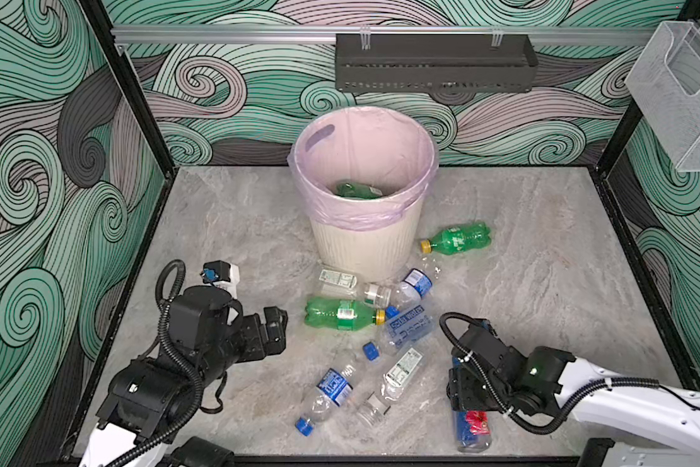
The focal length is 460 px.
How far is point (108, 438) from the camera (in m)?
0.456
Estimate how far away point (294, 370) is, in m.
0.889
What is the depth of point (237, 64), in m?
1.046
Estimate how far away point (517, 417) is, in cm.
60.8
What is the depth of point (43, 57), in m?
0.798
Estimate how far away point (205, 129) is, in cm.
118.5
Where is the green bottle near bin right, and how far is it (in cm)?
(474, 236), 103.3 cm
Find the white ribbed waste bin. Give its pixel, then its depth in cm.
(378, 252), 91.5 cm
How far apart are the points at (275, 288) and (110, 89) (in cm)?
57.3
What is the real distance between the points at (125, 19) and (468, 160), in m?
0.883
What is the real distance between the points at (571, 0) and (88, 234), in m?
1.093
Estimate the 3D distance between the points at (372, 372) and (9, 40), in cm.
83.2
